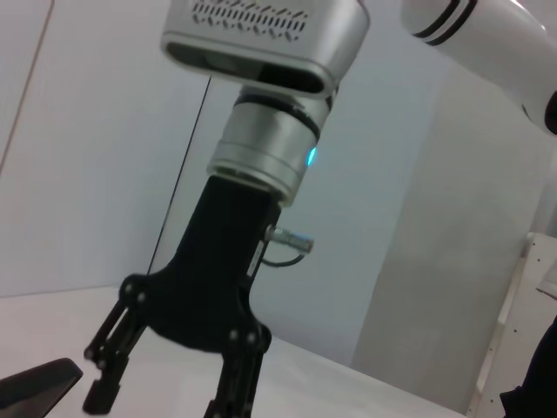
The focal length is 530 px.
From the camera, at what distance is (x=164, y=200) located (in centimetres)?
95.1

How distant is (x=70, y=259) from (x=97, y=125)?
0.194m

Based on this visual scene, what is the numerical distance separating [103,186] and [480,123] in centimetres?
141.4

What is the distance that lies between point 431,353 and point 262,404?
133.5 centimetres

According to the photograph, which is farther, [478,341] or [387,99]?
[478,341]

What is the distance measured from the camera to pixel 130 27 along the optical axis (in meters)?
0.725

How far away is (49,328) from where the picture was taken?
606 mm

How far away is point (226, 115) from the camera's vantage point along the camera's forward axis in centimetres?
96.1

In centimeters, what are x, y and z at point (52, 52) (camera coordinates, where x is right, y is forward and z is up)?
(-25.1, 61.2, 18.2)

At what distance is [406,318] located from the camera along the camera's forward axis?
178.9 cm

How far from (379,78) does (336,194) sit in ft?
0.691

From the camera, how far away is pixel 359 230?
0.920m

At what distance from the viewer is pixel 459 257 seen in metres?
1.782

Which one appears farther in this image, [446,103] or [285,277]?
[446,103]

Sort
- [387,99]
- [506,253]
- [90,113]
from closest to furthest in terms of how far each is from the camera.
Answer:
1. [90,113]
2. [387,99]
3. [506,253]

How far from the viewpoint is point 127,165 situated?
32.08 inches

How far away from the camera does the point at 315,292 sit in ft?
3.056

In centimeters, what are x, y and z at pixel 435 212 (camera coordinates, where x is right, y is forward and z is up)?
(54.8, 179.2, -0.5)

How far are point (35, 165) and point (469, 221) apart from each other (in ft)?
4.857

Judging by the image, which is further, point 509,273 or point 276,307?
point 509,273

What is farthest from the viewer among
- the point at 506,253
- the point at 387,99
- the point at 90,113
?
the point at 506,253

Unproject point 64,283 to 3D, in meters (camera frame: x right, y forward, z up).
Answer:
(-0.295, 0.759, -0.103)

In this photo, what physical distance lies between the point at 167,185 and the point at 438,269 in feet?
3.732
